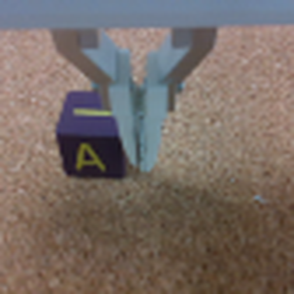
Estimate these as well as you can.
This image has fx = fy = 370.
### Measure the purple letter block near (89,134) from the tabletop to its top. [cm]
3.5 cm

